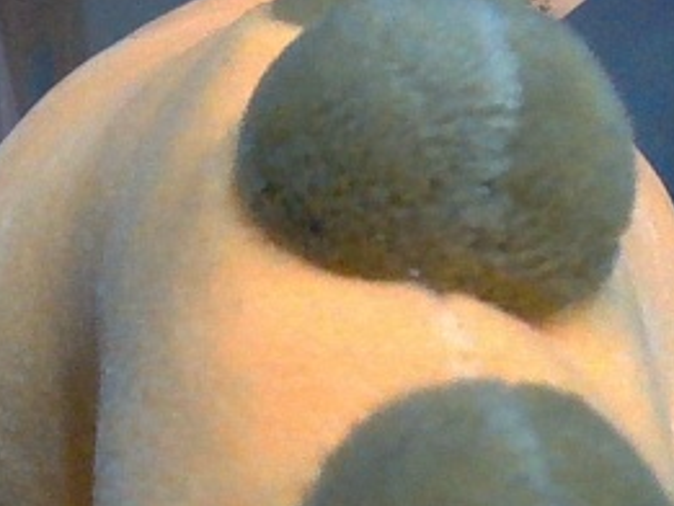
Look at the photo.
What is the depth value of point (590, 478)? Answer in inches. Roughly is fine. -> about 2 inches
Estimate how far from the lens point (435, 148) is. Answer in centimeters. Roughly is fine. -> about 6 centimeters
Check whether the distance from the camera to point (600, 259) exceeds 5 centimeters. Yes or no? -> yes
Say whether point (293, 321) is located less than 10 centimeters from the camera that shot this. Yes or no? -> yes
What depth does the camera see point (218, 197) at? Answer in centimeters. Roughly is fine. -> about 7 centimeters
